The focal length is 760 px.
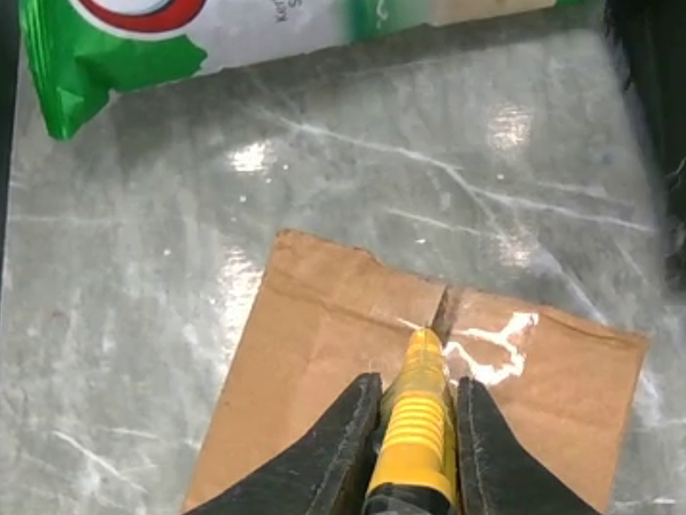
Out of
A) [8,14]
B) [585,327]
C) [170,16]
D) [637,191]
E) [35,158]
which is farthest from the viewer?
[8,14]

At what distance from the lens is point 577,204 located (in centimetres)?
35.7

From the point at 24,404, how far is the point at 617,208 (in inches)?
11.72

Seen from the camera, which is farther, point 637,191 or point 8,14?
point 8,14

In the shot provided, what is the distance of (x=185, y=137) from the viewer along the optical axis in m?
0.39

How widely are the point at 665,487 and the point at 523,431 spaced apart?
0.525ft

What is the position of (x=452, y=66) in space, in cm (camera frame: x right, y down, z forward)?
(5.6, -9.6, 38.3)

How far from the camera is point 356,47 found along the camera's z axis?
393mm

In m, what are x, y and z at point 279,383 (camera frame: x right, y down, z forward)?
(-0.017, 0.035, 0.214)

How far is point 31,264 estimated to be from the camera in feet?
1.28

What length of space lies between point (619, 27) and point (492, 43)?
0.753 feet

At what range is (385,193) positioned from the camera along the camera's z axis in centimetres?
37.2

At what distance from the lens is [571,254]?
352 millimetres

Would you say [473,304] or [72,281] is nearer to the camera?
[473,304]

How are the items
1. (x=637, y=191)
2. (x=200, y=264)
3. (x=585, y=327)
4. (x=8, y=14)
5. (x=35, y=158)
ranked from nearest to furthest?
(x=585, y=327)
(x=637, y=191)
(x=200, y=264)
(x=35, y=158)
(x=8, y=14)

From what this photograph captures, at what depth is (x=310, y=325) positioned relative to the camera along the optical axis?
0.22 m

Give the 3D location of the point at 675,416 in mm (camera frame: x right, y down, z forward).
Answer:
(152, 73, 327)

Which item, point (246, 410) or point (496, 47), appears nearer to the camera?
point (246, 410)

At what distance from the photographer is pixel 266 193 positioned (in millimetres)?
381

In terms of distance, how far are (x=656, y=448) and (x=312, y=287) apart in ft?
0.66

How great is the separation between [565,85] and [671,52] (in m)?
0.22

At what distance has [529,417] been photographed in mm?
205

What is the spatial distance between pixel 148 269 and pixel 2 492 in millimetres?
122
